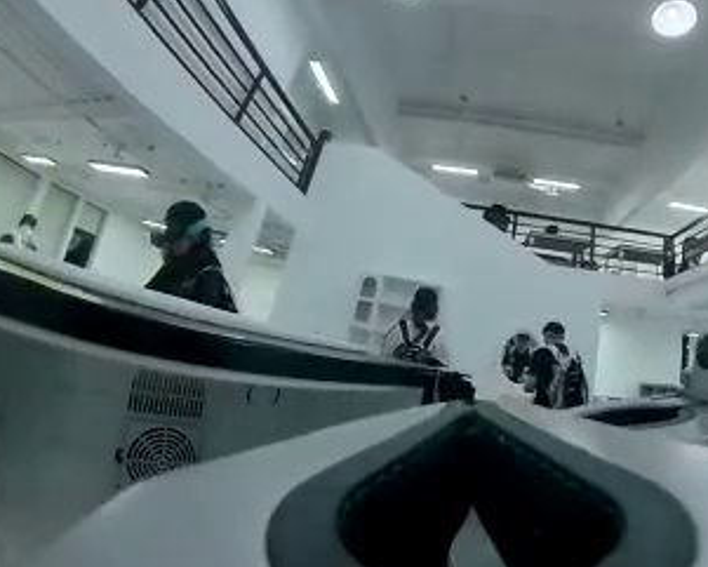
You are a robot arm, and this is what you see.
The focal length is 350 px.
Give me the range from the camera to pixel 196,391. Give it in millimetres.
The camera is 450 millimetres from pixel 196,391.
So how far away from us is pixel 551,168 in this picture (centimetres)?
Somewhere near 686.3 centimetres.
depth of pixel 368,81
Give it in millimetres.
Close to 5898 millimetres.
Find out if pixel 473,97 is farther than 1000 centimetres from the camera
Nope.
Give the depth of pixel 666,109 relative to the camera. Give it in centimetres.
Roughly 396.5 centimetres.
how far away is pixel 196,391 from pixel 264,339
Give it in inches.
Roughly 8.8 inches.
